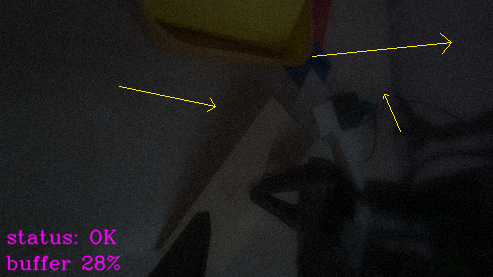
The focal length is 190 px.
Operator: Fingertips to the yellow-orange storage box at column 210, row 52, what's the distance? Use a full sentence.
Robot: The yellow-orange storage box at column 210, row 52 is located 16.3 cm from the end effector's fingertips.
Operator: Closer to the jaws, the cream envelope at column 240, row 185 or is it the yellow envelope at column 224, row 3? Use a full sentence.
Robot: If you compare the cream envelope at column 240, row 185 and the yellow envelope at column 224, row 3, the one nearest the gripper jaws is the cream envelope.
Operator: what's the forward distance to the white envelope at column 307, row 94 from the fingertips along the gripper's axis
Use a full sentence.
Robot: Projected onto the approach axis, the distance from the fingertips to the white envelope at column 307, row 94 comes to 30.5 cm.
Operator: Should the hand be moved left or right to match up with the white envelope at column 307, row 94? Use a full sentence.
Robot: For alignment with the white envelope at column 307, row 94, the direction of travel is right.
